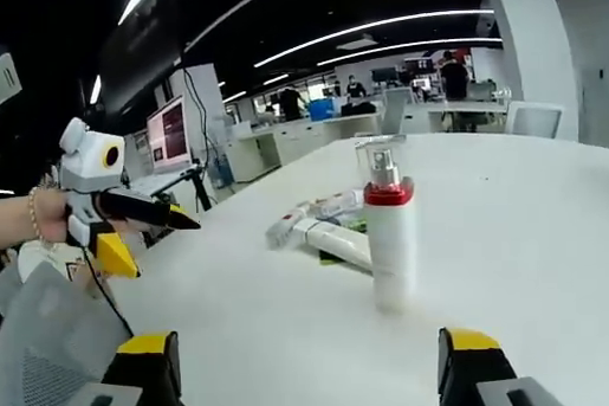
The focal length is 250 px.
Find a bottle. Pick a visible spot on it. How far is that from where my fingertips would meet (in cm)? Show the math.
Where the fingertips would meet: pixel (329, 325), depth ≈ 12.8 cm
Bottle: pixel (389, 192), depth ≈ 18.5 cm
Ahead = object depth - fingertip depth = 18.5 - 12.8 = 5.7 cm
Right of the fingertips ≈ 5.1 cm
Down from the fingertips ≈ -8.0 cm
Distance = √(ahead² + right² + down²) = √(5.7² + 5.1² + (-8.0)²) = 11.1 cm
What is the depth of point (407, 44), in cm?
439.7
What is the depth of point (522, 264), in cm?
22.1
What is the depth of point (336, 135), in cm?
279.2
